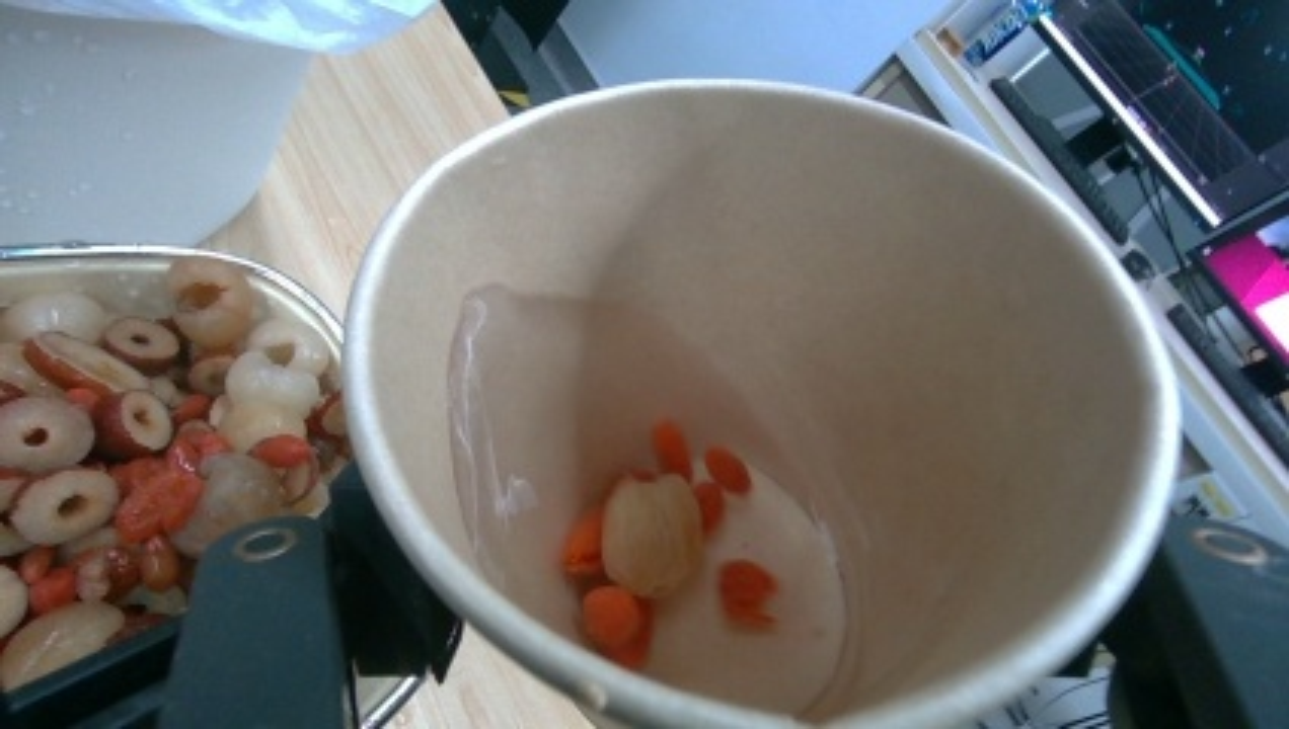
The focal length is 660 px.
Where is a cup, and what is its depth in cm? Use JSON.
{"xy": [852, 302], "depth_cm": 11.6}
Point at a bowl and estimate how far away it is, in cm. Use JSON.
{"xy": [290, 290], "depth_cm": 19.5}
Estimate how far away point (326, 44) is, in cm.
19.8
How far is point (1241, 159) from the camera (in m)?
1.435
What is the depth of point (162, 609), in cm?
13.7
